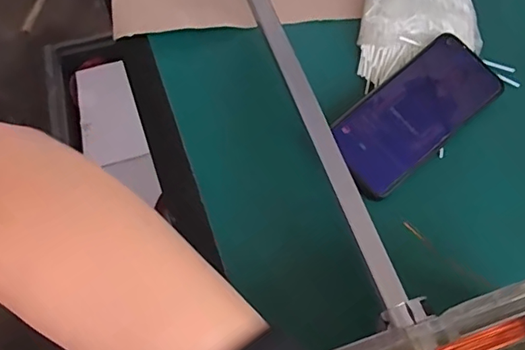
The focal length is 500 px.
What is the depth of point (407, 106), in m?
0.42
